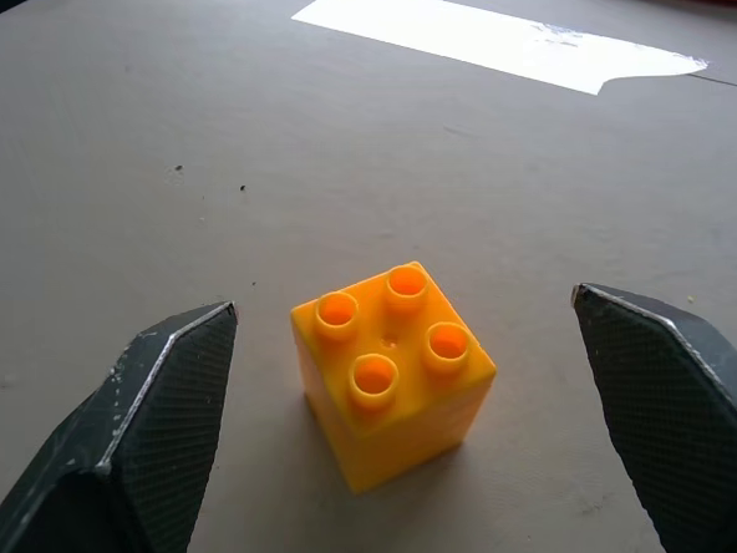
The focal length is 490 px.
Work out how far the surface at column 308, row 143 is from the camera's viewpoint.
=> 18.9 cm.
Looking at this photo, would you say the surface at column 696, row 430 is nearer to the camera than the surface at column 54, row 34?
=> Yes.
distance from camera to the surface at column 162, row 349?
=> 7.2 cm.
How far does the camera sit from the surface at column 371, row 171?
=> 17.9 cm.
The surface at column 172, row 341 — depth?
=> 7.4 cm.
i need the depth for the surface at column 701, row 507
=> 6.3 cm.
